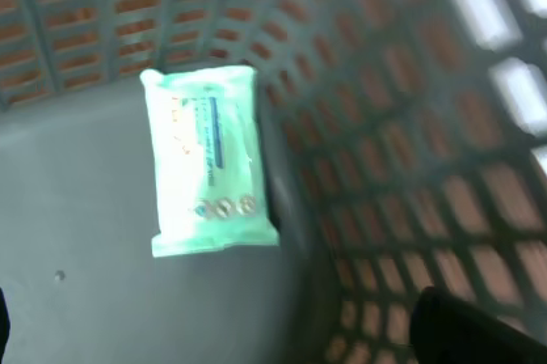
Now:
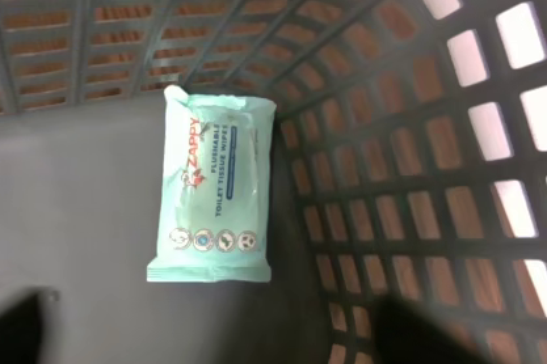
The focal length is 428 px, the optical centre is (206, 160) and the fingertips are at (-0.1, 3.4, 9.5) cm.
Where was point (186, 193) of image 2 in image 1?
[178, 168]
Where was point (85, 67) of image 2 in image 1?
[52, 53]
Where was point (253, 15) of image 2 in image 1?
out of view
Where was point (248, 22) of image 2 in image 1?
out of view
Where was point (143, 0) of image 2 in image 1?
out of view
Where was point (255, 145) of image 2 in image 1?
[237, 112]
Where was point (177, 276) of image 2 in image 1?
[183, 249]
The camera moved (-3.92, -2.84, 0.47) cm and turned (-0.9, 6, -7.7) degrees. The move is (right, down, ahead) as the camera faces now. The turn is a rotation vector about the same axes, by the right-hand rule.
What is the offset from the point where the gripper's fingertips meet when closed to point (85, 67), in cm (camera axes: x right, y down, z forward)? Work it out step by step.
Match in image 1: (52, 53)
Lens distortion: small
Without the rotation = (52, 53) rotated by (0.9, -6, 7.7) degrees = (16, 17)
Parallax in x = 16 - 85 = -69 px
Pixels from centre = 16 - 206 = -190 px
Depth = (focal length · move right - pixels from centre · move ahead) / parallax = (428 · (-3.92) - (-190) · 0.47) / (-69) = (-1677.76 - (-89.3)) / (-69) = -1588.46 / (-69) = 23.0 cm
Right of the camera = (x - centre x) · depth / focal length = (85 - 206) · 23.0 / 428 = -6.5 cm
Down from the camera = (y - centre y) · depth / focal length = (67 - 160) · 23.0 / 428 = -5.0 cm
From the fingertips = (right, down, depth) - fingertips = (-6.5, -5.0, 23.0) - (-0.1, 3.4, 9.5) = (-6.4, -8.4, 13.5) cm
Would the fingertips close on that exact spot? no
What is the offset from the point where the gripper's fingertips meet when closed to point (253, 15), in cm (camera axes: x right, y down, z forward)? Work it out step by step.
Match in image 1: out of view, so can't triangulate
Depth ≈ 21.8 cm
Right of the camera = (x - centre x) · depth / focal length = (253 - 206) · 21.8 / 428 = 2.4 cm
Down from the camera = (y - centre y) · depth / focal length = (15 - 160) · 21.8 / 428 = -7.4 cm
From the fingertips = (right, down, depth) - fingertips = (2.4, -7.4, 21.8) - (-0.1, 3.4, 9.5) = (2.5, -10.8, 12.3) cm
Would the fingertips close on that exact spot? no
